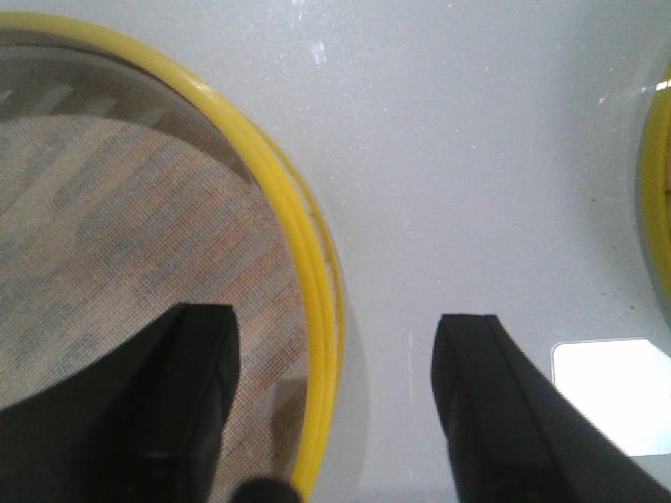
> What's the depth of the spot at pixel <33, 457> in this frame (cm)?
6.4 cm
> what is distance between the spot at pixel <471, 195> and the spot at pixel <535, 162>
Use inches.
1.1 in
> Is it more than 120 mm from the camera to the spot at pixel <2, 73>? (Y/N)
Y
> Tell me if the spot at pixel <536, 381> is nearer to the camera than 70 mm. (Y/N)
N
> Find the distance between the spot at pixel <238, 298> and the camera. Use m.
0.198 m
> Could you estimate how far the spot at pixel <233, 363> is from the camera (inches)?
4.1 in
